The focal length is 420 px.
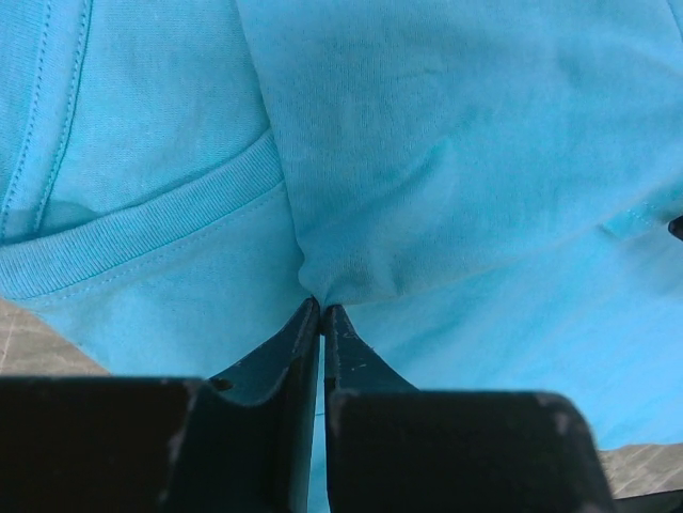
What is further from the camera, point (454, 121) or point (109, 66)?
point (454, 121)

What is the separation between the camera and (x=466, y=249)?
0.17 meters

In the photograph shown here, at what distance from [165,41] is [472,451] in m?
0.13

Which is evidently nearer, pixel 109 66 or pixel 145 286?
pixel 109 66

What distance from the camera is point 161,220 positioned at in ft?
0.44

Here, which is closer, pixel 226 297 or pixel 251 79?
pixel 251 79

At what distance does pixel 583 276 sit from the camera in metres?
0.21

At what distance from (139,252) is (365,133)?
3.31 inches

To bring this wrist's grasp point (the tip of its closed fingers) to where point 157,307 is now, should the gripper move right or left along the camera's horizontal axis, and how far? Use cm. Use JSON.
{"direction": "left", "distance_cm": 5.9}

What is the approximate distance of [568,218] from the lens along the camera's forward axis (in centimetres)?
17.5

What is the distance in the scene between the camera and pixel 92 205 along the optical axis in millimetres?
129

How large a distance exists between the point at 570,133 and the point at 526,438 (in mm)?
163

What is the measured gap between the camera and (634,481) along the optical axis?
337 mm

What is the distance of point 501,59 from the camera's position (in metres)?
0.14

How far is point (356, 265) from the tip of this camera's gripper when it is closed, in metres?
0.02

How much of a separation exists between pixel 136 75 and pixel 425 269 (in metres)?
0.12

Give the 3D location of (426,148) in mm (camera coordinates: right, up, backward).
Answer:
(31, 40, -150)

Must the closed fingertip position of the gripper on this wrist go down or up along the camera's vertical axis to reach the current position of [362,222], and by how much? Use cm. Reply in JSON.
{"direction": "up", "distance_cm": 3.1}

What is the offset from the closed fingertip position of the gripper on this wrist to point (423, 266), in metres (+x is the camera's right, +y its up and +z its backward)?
(0.039, 0.015, -0.018)

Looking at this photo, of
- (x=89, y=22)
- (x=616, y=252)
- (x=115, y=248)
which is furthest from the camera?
(x=616, y=252)

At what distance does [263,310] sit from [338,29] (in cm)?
10.2

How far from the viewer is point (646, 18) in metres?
0.14

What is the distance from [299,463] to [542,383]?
0.680 ft

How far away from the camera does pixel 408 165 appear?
0.15 meters

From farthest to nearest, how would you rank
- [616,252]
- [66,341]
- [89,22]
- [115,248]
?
1. [616,252]
2. [66,341]
3. [115,248]
4. [89,22]

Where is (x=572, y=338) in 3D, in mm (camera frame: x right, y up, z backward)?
(128, -43, -227)

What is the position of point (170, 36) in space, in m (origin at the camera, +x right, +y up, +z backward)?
(-0.047, 0.062, -0.115)
